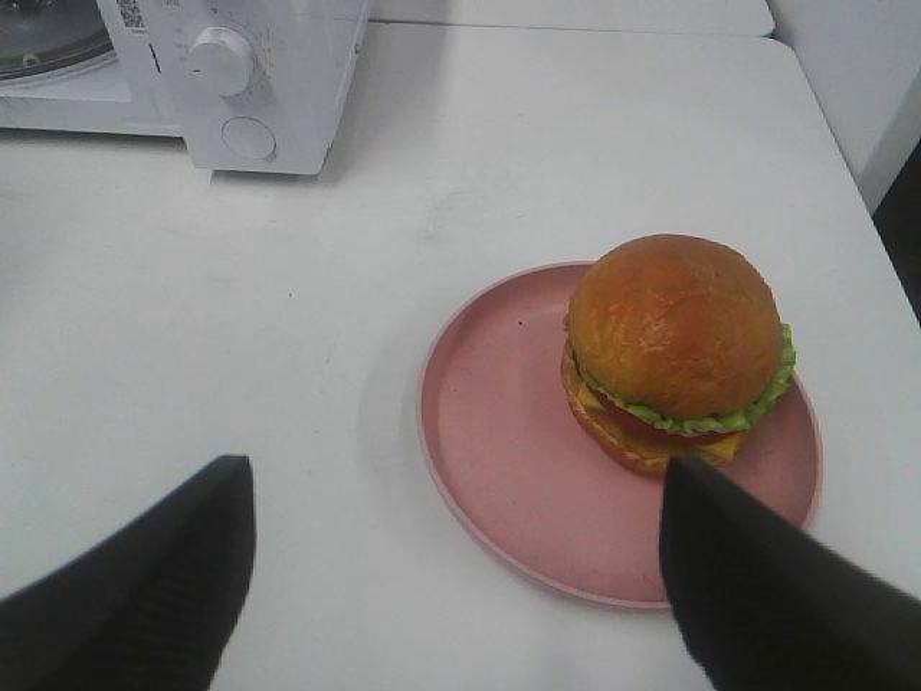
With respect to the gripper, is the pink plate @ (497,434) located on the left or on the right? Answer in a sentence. Horizontally, the pink plate @ (497,434) is offset from the gripper to the right.
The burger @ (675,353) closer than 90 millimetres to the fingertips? No.
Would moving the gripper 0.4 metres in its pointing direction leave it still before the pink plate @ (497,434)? No.
